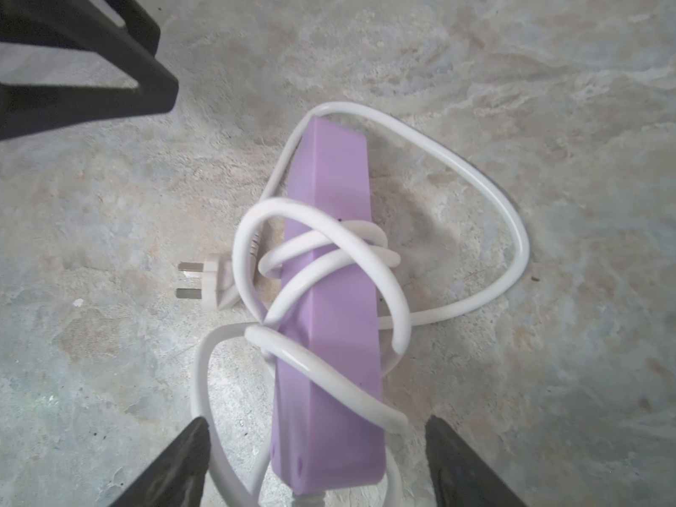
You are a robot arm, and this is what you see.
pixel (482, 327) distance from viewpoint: 0.167 meters
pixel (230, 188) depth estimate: 0.224 meters
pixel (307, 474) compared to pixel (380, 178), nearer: pixel (307, 474)
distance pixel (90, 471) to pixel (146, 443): 0.047 meters
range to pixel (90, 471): 0.175 meters
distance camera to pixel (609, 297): 0.163 meters
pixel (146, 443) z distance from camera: 0.175 meters
